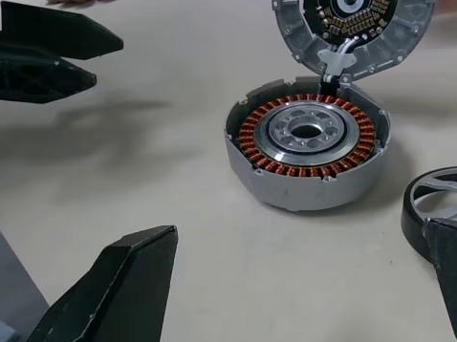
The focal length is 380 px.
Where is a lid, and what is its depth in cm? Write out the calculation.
Pixel: (352, 21)
Edges: (278, 24), (428, 24)
Span in the image = 428 - 278 = 150 px
Physical span ~ 8.7 cm
Depth = focal length * physical span / span in the image = 380 * 8.7 / 150 = 22.0 cm
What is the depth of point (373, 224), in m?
0.192
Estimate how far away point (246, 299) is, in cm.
17.2
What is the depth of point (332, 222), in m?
0.196
